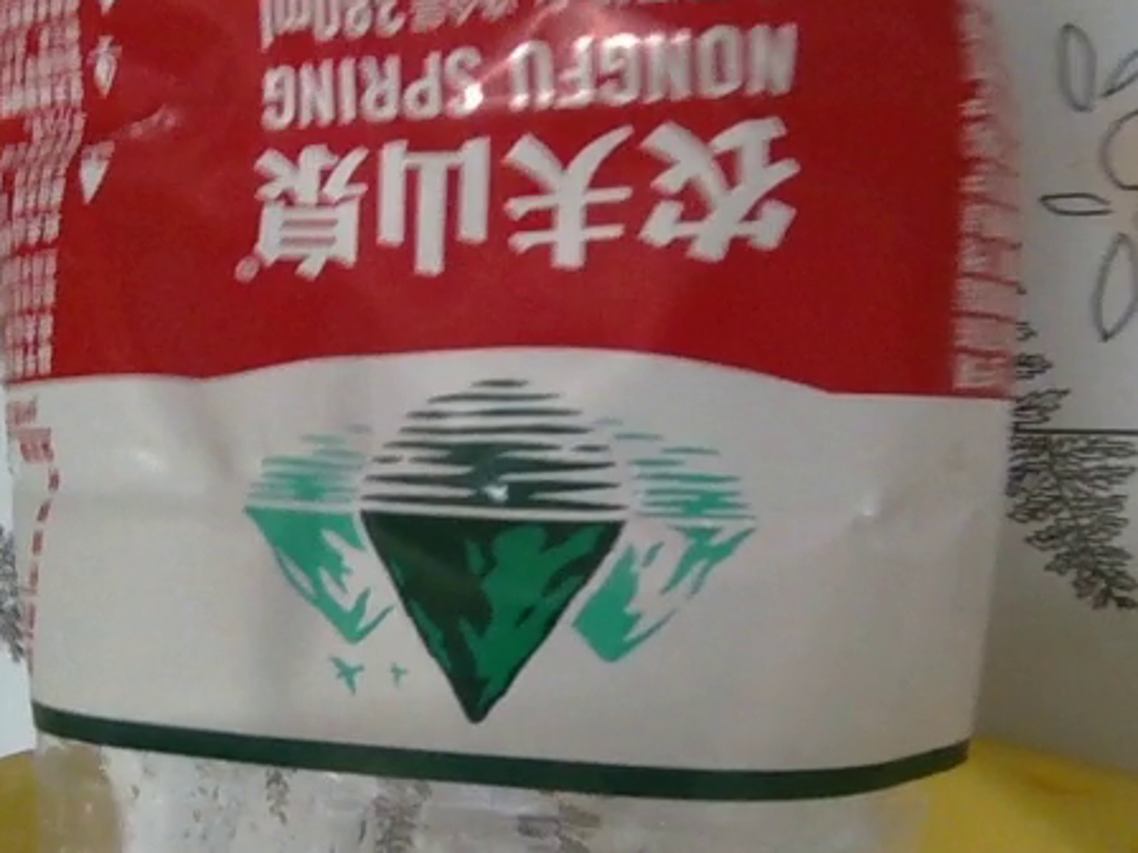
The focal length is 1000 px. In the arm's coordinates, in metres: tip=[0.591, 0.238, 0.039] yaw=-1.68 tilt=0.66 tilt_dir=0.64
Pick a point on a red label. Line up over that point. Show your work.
Red label: pixel (615, 85)
Going straight down, the gripper lands at: (577, 741)
Offset right in the picture ≈ 0.021 m
Offset up in the picture ≈ 0.057 m
Picture right, in the arm's axes = (cos(yaw), sin(yaw)) = (cos(-1.68), sin(-1.68)) = (-0.109, -0.994)
Picture up, in the arm's axes = (-sin(yaw), cos(yaw)) = (0.994, -0.109)
Move = offset right * picture right + offset up * picture up = 0.021 * (-0.109, -0.994) + 0.057 * (0.994, -0.109) = (0.054, -0.027) m
Target = tip + move = (0.591, 0.238) + (0.054, -0.027) = (0.645, 0.211) m
Distance to move = sqrt(0.054^2 + (-0.027)^2) = 0.060 m
Already lined up (within 0.02 m)? 0.060 >= 0.02, so no
